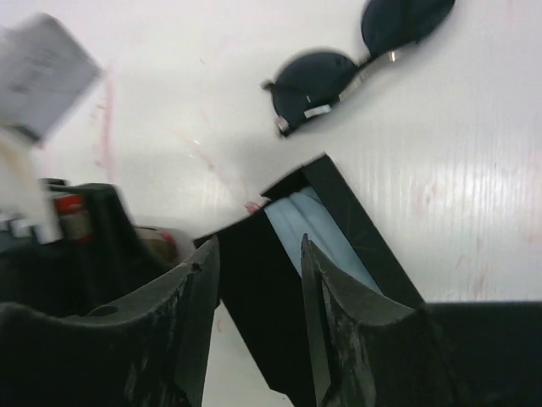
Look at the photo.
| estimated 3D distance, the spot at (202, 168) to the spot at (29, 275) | 16 cm |
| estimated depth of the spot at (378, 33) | 22 cm |
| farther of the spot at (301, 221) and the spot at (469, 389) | the spot at (301, 221) |
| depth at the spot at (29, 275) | 12 cm |
